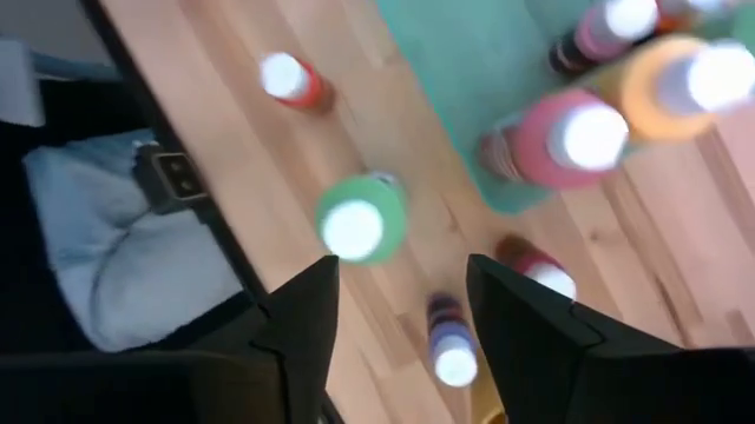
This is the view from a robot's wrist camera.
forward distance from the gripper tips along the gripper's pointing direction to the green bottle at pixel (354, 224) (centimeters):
7.3
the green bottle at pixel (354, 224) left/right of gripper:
left
